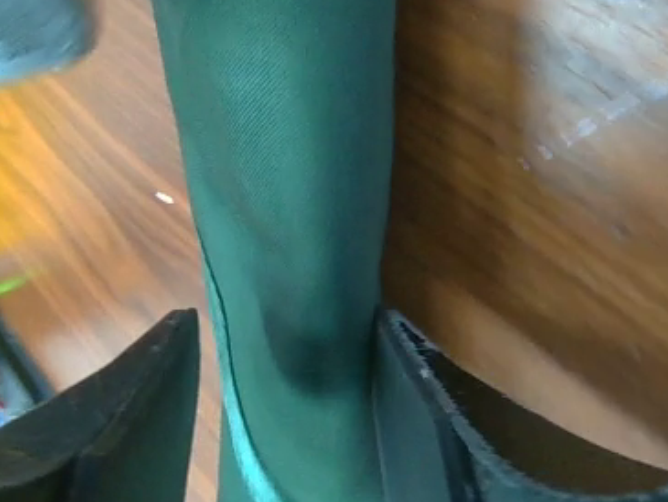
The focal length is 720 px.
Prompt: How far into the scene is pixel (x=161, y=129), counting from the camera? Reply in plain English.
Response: Around 22.8 centimeters.

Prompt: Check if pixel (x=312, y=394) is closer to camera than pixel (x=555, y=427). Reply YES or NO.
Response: NO.

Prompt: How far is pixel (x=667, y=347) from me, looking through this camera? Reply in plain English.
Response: Roughly 13.1 centimeters.

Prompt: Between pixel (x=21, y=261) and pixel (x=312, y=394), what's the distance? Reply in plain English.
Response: Roughly 29.7 centimeters.

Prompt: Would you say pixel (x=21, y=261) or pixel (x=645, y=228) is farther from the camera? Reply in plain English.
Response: Probably pixel (x=21, y=261).

